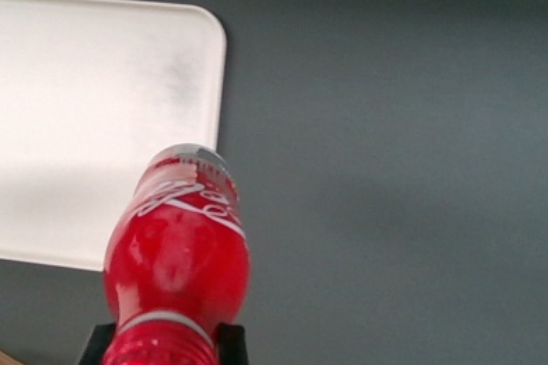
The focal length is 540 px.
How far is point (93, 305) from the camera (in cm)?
56.2
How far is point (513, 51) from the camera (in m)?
0.492
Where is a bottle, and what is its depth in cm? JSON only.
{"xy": [171, 292], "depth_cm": 15.1}
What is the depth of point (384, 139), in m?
0.513
